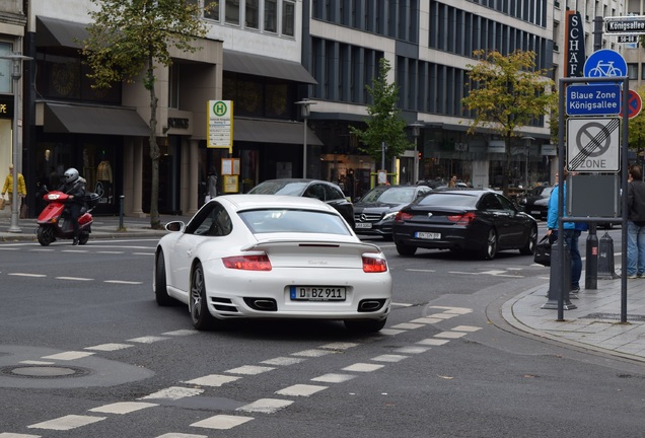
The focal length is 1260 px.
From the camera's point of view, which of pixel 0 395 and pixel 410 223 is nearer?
pixel 0 395

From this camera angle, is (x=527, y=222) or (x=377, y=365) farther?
(x=527, y=222)

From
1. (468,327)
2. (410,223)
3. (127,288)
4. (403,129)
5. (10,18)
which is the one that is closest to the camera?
(468,327)

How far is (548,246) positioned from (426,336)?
17.3ft

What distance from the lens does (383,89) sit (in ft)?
184

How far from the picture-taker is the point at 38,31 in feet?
130

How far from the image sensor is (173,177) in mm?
48594

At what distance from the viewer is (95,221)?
132ft

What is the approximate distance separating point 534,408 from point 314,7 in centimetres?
5029

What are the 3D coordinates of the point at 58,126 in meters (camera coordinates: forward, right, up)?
(39.66, -8.29, 2.91)

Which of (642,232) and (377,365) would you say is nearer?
(377,365)

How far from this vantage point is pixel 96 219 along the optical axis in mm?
41844

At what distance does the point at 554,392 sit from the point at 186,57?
1498 inches

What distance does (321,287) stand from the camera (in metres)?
12.0

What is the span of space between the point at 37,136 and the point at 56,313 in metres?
27.8

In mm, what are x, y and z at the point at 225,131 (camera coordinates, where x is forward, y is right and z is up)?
(39219, -3006, 2723)

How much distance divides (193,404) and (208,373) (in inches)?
53.9

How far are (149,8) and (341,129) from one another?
2497 centimetres

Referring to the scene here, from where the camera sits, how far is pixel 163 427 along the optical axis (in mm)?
7520

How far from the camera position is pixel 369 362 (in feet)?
35.2

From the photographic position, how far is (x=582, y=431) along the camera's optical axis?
780 cm

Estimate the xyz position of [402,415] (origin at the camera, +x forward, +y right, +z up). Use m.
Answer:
(8.20, 0.52, -1.27)

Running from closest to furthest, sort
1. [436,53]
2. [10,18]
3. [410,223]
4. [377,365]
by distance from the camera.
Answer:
1. [377,365]
2. [410,223]
3. [10,18]
4. [436,53]
